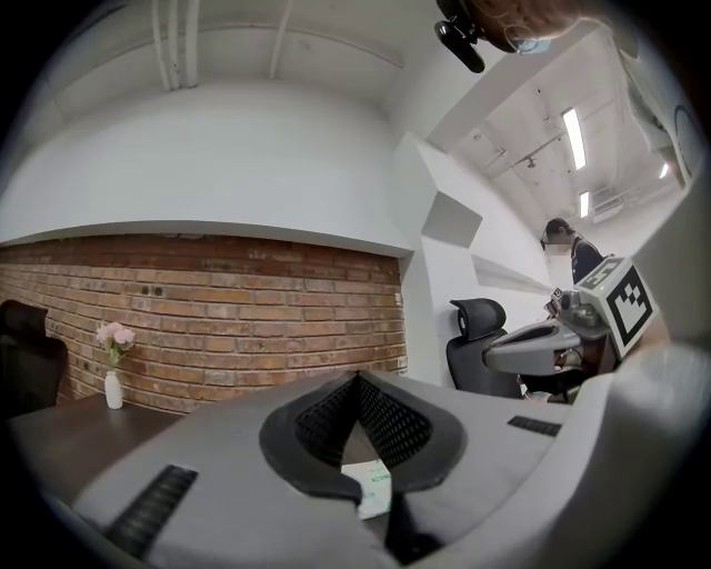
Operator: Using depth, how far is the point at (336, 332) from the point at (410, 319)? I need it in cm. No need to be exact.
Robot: My estimate is 36 cm.
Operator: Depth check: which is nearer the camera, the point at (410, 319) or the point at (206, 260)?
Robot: The point at (206, 260) is nearer.
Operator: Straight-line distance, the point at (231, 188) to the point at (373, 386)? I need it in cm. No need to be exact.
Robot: I'd say 76 cm.
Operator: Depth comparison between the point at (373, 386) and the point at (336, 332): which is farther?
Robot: The point at (336, 332).
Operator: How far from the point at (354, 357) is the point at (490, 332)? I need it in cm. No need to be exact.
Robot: ~59 cm
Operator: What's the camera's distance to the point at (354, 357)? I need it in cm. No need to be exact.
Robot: 66 cm, roughly.
